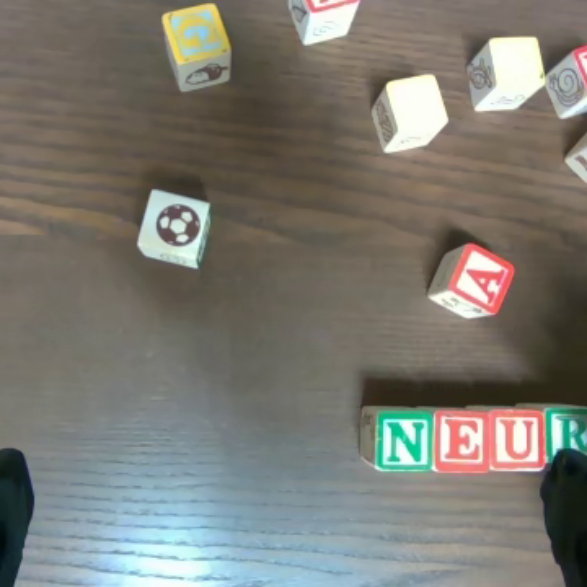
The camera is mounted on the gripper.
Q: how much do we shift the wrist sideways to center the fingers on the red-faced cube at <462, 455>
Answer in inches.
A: 3.6 in right, roughly.
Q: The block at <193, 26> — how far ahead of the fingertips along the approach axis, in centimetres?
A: 24.1 cm.
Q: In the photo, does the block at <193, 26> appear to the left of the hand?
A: Yep
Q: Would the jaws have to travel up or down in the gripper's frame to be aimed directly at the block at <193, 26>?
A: The gripper should go up.
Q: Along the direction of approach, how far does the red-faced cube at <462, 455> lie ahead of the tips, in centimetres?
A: Roughly 13.3 cm.
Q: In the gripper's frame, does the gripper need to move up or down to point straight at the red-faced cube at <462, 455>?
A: It's down in the gripper's frame.
